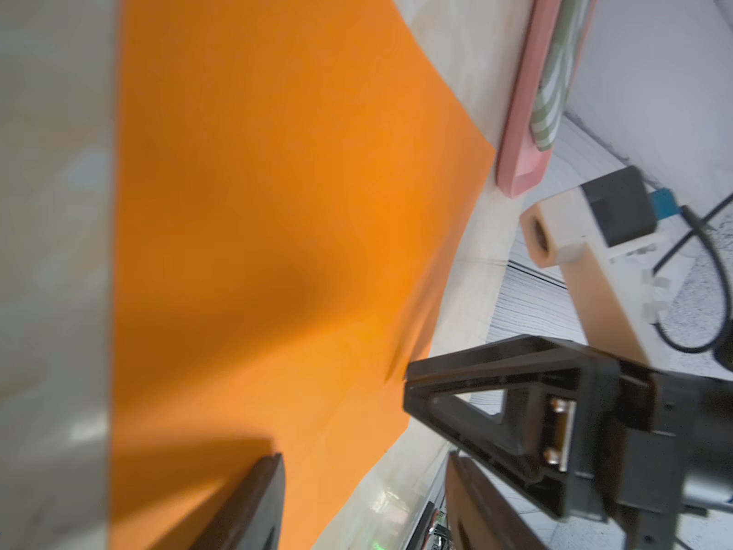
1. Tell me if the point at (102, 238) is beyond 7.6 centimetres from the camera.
No
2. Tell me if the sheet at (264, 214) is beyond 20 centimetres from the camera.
No
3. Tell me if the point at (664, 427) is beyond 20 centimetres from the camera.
No
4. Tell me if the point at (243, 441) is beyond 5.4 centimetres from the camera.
Yes
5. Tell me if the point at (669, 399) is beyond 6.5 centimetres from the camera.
Yes
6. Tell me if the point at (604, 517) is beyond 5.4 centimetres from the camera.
Yes
